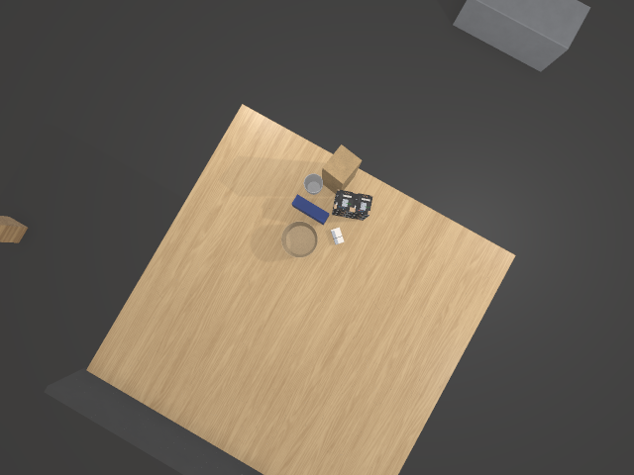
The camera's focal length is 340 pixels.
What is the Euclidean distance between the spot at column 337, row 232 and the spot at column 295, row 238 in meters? 0.14
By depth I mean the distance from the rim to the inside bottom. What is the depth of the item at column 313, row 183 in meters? 0.07
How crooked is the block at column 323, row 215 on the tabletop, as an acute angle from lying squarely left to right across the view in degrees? 31
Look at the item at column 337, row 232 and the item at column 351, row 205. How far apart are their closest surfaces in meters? 0.04
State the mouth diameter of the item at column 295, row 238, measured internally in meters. 0.11
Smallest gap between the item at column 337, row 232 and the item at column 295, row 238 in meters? 0.05
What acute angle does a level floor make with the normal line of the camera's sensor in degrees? 87
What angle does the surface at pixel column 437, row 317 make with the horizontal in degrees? 0
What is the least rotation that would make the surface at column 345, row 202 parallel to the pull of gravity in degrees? 90
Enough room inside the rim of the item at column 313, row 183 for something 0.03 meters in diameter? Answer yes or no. Yes
